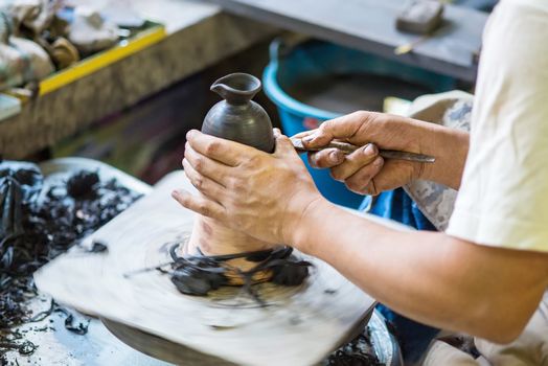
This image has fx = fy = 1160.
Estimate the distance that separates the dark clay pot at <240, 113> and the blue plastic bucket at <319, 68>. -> 98.6 centimetres
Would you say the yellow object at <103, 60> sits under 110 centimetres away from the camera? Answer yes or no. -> no
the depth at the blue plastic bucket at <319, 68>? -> 220.1 centimetres
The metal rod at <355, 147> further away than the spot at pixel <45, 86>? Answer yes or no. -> no
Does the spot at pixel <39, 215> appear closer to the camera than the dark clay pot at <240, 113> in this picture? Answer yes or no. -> no
